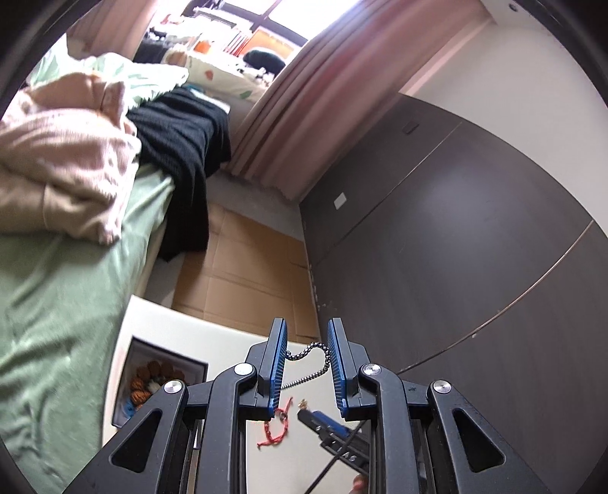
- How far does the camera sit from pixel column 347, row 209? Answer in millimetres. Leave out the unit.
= 1267
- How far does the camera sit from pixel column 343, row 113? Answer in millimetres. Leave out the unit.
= 1234
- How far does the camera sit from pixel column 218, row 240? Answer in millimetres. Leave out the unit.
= 1081
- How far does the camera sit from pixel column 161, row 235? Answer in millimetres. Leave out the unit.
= 620
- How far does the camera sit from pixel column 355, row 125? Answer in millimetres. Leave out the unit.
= 1282
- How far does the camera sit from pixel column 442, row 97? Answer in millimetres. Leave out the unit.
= 868
